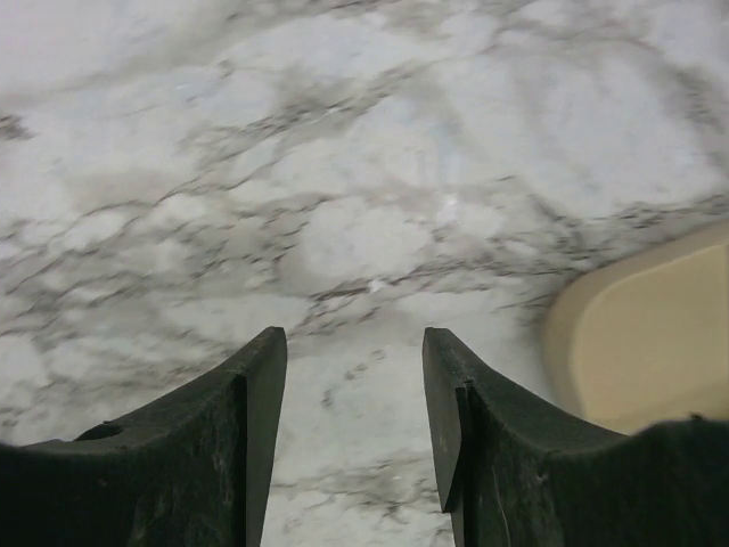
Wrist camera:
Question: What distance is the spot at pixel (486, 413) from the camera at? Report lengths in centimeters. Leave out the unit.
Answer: 8.2

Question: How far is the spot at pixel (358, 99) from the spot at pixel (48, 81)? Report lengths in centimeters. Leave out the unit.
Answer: 15.3

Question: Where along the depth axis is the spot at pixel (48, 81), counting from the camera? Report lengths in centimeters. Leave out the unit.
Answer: 24.7

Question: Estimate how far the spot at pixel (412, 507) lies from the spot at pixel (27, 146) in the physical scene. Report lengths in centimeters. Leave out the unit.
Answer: 27.4

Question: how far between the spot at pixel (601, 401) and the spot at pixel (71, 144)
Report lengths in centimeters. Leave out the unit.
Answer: 30.9

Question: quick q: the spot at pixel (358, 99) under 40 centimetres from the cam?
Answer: yes

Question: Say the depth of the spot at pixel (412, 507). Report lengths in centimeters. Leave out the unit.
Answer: 27.0

